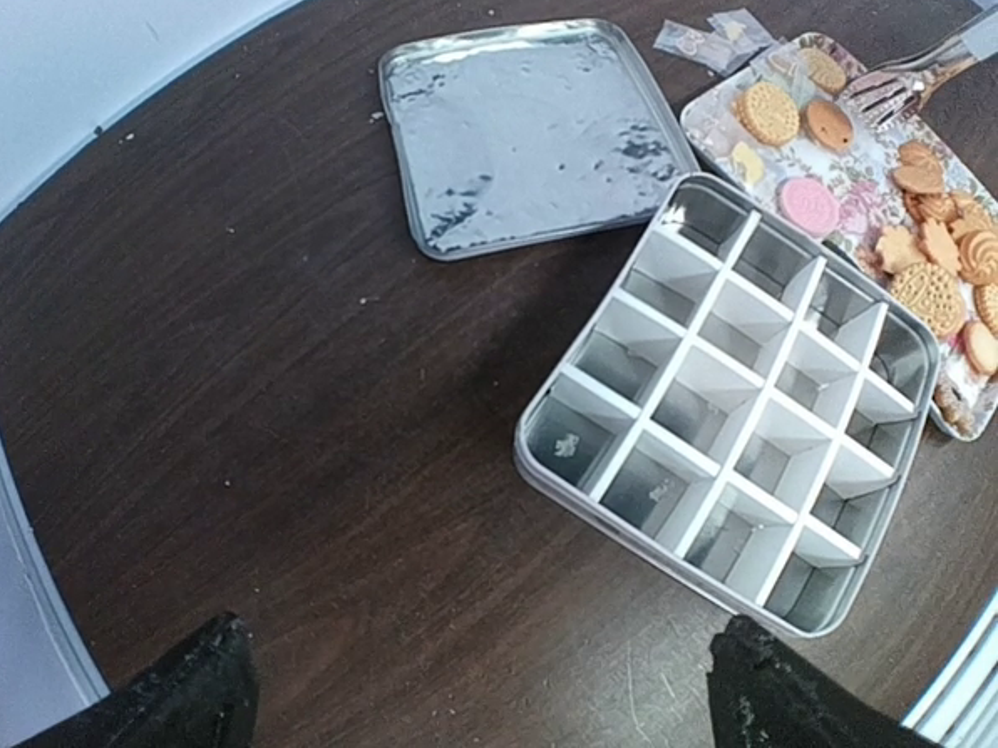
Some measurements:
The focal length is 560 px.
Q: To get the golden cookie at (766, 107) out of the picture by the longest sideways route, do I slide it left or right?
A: left
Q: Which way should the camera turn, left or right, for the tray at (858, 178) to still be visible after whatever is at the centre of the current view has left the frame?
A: right
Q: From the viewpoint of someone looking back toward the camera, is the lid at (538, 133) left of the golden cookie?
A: no
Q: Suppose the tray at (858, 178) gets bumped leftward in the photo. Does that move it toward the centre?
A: yes
